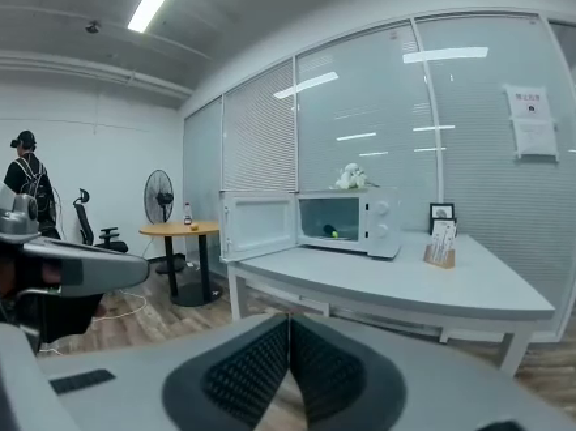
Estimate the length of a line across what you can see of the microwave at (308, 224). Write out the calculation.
True size ≈ 59.8 cm
Opposite edges: (221, 226), (399, 222)
Size in the image = √((399 − 221)² + (226 − 222)²) = 178 px
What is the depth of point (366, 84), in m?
1.261
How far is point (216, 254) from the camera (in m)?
2.425
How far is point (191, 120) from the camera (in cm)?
269.9
